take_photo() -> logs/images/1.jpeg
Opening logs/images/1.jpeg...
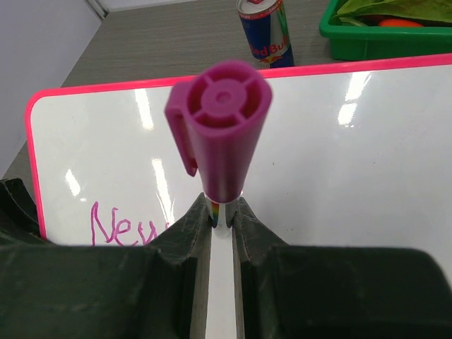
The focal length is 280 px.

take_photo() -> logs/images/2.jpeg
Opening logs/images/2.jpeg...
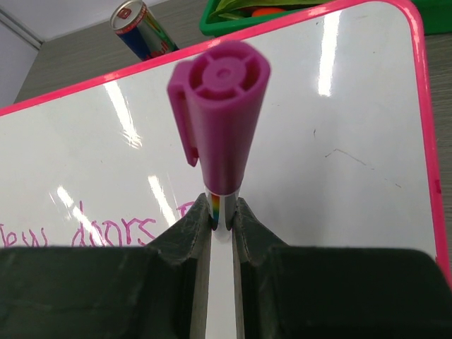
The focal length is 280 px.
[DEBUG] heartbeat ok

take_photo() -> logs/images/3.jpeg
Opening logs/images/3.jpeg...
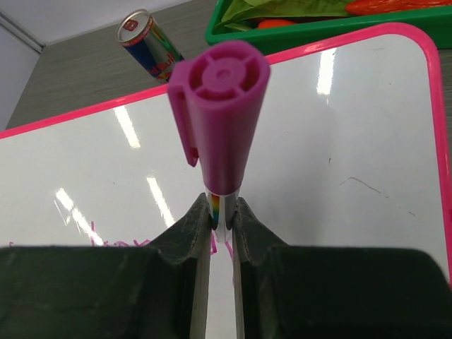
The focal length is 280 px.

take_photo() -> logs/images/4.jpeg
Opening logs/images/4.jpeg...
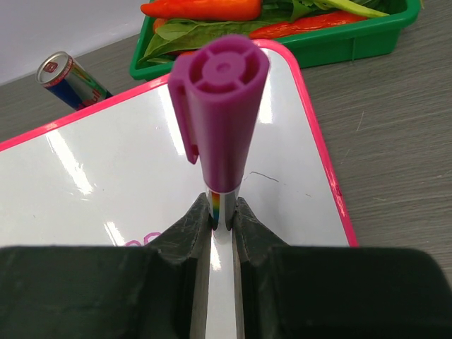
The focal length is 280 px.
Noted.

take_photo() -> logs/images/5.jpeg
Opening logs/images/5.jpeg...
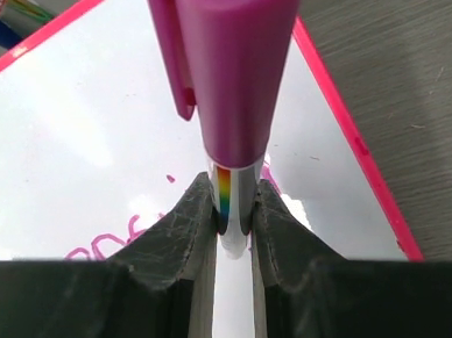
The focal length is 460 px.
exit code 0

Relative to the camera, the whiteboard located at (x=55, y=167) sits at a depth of 223 mm.
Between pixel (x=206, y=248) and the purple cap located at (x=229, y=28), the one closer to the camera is the purple cap located at (x=229, y=28).
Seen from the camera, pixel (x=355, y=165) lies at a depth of 183 mm.
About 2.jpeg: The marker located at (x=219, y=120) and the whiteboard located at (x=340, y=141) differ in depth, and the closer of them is the marker.
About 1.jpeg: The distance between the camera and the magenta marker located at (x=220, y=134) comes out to 46 mm.
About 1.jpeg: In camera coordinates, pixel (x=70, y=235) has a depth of 235 mm.
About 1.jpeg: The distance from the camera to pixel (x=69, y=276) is 32 mm.
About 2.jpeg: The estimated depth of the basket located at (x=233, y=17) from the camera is 389 mm.
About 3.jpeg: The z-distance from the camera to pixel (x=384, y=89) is 152 mm.
